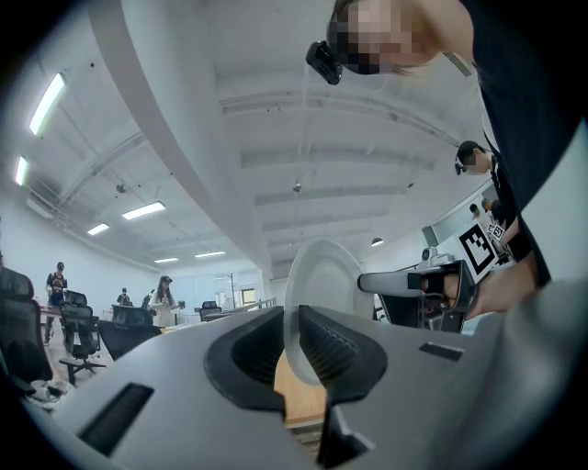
the depth at point (179, 146)? Report lengths in feet.
=> Depth: 2.5 feet.
Could you figure out which of point (333, 136) and point (408, 161) is farther away?
=> Looks like point (408, 161).
Looking at this photo, what's the depth of point (247, 195)? Report lengths in feet.
=> It's roughly 11.4 feet from the lens.
Guess how far point (307, 181) is from the lens. Report lengths in feet.
=> I'd say 12.1 feet.
